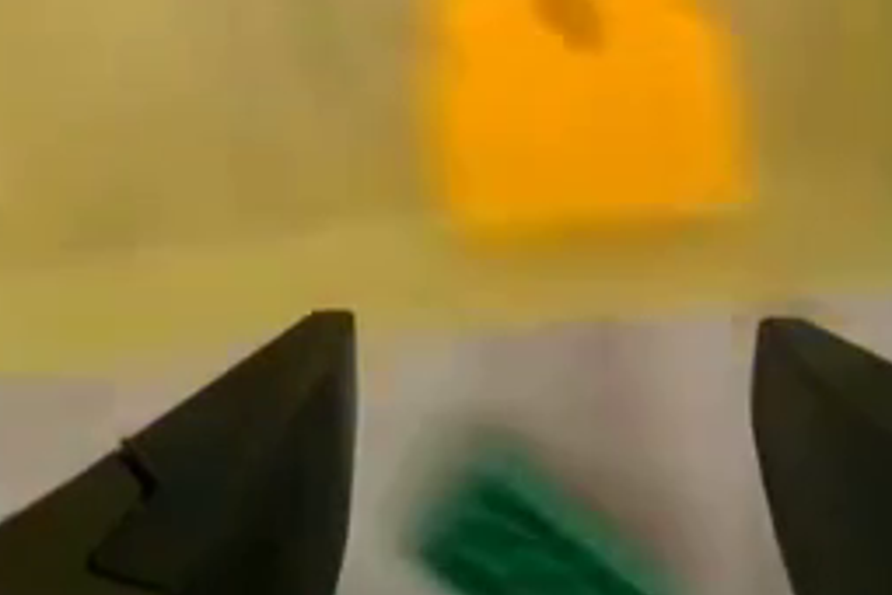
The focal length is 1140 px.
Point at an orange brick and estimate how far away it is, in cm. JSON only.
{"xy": [582, 78], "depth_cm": 23.9}
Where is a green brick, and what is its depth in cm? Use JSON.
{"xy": [536, 561], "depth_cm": 26.5}
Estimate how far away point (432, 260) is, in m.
0.278
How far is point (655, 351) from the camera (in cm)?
27.8
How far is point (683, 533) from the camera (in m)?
0.284
